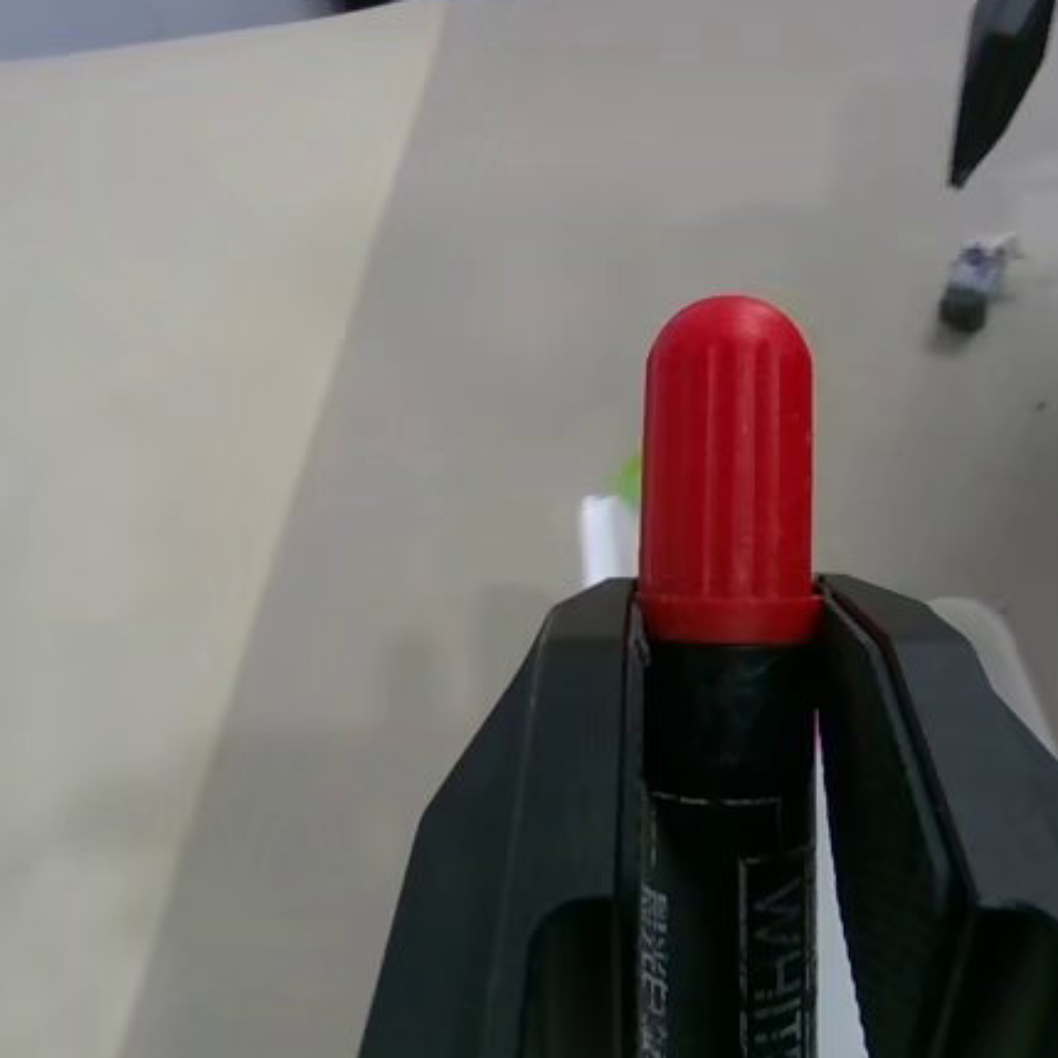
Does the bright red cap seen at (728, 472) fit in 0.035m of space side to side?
Yes.
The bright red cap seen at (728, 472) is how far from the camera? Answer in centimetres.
Roughly 9.2cm.
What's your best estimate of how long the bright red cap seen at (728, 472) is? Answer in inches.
Estimated 1.3in.
